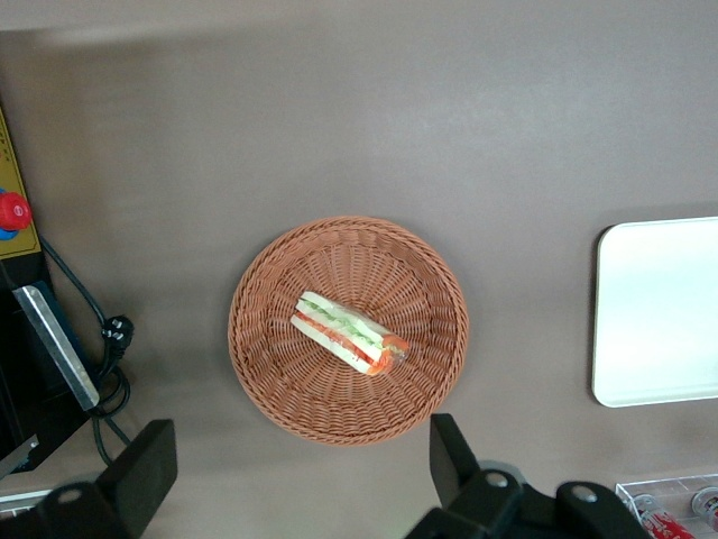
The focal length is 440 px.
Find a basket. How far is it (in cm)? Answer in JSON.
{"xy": [365, 263], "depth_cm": 56.0}
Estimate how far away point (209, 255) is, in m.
0.560
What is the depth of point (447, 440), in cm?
12.7
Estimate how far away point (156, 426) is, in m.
0.136
